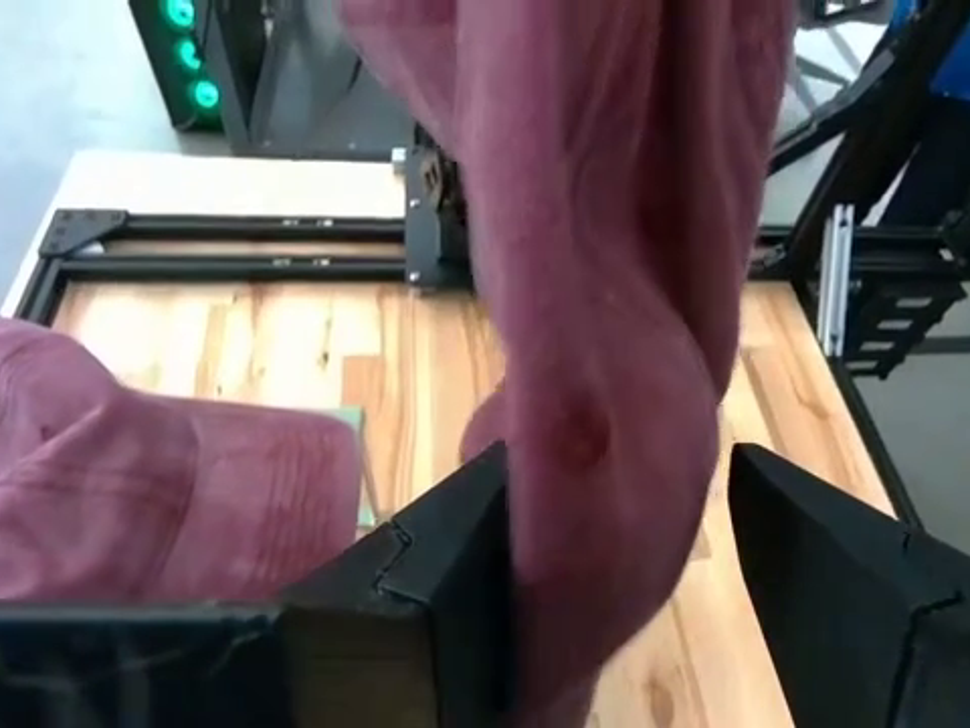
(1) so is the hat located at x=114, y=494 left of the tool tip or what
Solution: yes
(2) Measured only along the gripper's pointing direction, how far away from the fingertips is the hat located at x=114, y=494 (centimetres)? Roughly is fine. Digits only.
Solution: 14
